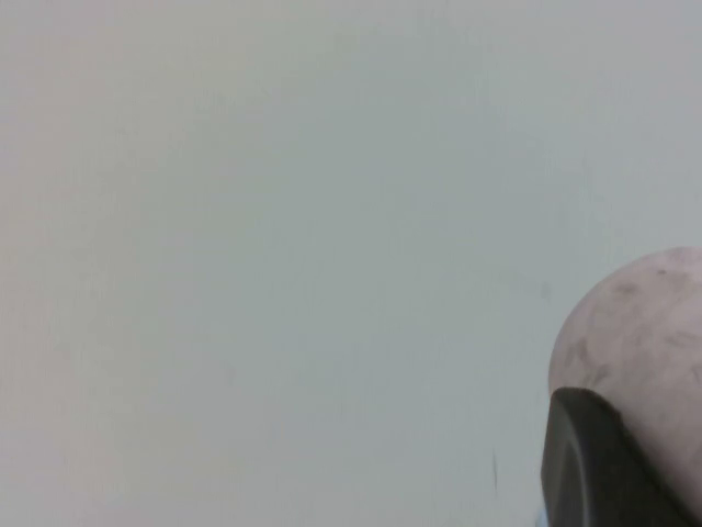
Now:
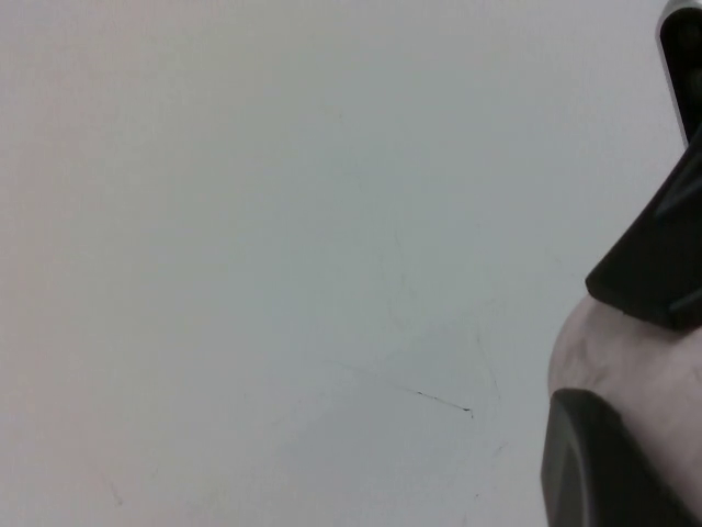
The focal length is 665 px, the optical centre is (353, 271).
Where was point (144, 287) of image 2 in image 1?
[242, 159]
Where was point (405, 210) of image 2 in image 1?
[498, 76]
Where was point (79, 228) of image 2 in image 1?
[178, 101]
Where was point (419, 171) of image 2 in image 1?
[515, 33]
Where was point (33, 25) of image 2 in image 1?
out of view
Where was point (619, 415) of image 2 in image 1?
on the gripper
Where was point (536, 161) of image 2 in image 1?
[641, 19]
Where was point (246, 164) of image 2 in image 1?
[336, 30]
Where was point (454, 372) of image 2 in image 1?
[541, 241]
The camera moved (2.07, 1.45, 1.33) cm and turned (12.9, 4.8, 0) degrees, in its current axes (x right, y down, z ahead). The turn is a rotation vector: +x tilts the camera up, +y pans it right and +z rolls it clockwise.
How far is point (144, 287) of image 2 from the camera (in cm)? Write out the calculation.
Same point in image 1: (242, 159)
Lens distortion: small
Corrected for the turn = (242, 159) rotated by (-12.9, -4.8, 0) degrees = (185, 309)
Disparity in x = 185 - 144 = 41 px
Pixels from centre = 185 - 353 = -168 px
Depth = (focal length * move right - pixels from centre * move ahead) / disparity = (665 * 2.07 - (-168) * 1.33) / 41 = (1376.55 - (-223.44)) / 41 = 1599.99 / 41 = 39.0 cm
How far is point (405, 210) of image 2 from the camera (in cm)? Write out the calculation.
Same point in image 1: (498, 76)
Lens distortion: small
Corrected for the turn = (498, 76) rotated by (-12.9, -4.8, 0) degrees = (436, 233)
Disparity in x = 436 - 405 = 31 px
Pixels from centre = 436 - 353 = 83 px
Depth = (focal length * move right - pixels from centre * move ahead) / disparity = (665 * 2.07 - 83 * 1.33) / 31 = (1376.55 - 110.39) / 31 = 1266.16 / 31 = 40.8 cm
